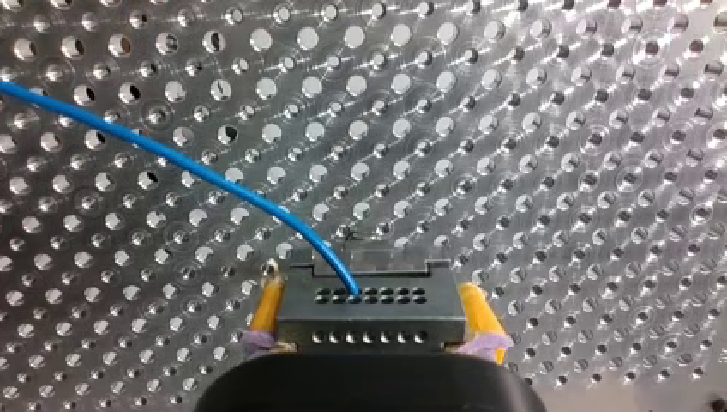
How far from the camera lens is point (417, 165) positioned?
0.246m

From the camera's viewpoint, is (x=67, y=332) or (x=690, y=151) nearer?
(x=690, y=151)

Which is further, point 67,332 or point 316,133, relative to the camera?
point 67,332

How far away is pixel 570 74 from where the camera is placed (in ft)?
0.762

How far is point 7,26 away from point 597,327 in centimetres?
31.9

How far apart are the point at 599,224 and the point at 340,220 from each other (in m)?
0.130

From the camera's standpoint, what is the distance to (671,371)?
29.9cm

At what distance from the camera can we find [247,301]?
10.70 inches

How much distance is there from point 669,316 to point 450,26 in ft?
0.649

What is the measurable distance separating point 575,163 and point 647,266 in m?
0.073

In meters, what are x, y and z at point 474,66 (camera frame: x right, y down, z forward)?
(0.048, -0.068, 0.229)

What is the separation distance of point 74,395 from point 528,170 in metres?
0.274

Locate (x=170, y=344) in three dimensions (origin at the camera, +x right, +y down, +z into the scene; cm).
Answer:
(-10.5, 6.7, 28.0)

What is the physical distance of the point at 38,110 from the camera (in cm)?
23.0

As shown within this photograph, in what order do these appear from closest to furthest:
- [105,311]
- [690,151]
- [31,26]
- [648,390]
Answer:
[31,26], [690,151], [105,311], [648,390]

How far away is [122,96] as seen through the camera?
23.0 cm

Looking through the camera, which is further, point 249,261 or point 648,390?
point 648,390

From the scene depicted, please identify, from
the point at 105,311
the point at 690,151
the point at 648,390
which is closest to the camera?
the point at 690,151

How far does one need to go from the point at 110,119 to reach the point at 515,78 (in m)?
0.184

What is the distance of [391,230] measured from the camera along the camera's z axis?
258 mm

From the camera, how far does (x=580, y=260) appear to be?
0.269m

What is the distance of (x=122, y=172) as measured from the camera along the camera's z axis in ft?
0.796

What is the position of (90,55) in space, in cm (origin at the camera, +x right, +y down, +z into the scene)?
(-11.8, -7.1, 22.2)
